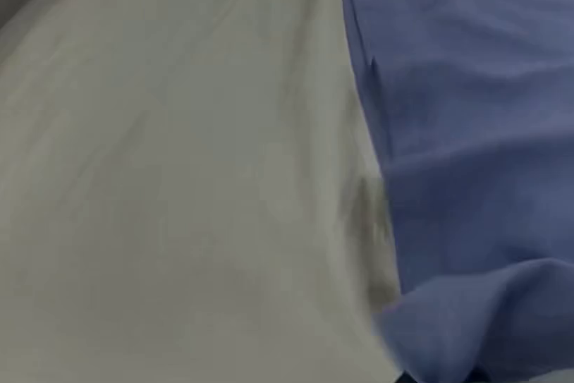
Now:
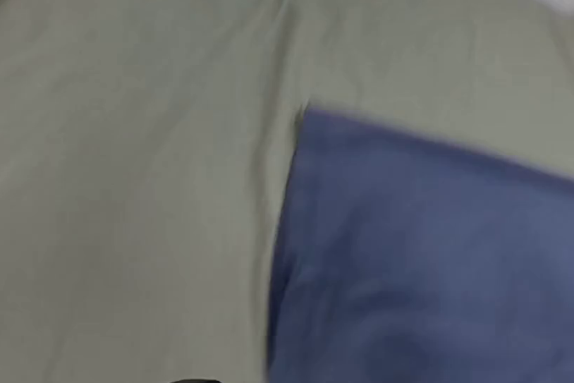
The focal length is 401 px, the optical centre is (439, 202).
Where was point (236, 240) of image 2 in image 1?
[287, 114]
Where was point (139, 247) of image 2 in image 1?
[174, 157]
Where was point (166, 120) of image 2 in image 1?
[195, 40]
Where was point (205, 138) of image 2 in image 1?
[239, 39]
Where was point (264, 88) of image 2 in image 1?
out of view
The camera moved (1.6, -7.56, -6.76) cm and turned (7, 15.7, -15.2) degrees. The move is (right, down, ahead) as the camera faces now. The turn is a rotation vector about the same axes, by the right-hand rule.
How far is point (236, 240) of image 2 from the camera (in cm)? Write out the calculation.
Match in image 1: (287, 114)
Lens distortion: too large to triangulate
Estimated depth ≈ 24.5 cm
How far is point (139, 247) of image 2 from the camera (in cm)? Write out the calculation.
Match in image 1: (174, 157)
Lens distortion: too large to triangulate
Estimated depth ≈ 21.1 cm
